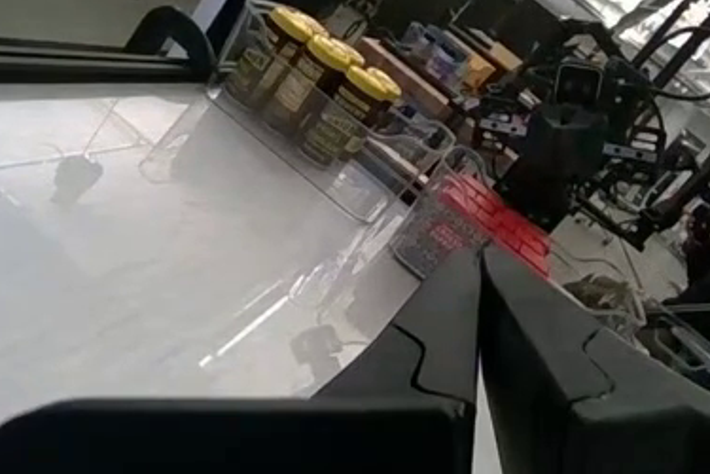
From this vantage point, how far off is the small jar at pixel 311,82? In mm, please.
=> 641 millimetres.
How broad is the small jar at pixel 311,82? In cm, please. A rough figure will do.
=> 5 centimetres.
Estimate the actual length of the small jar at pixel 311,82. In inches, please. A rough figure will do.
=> 5 inches.
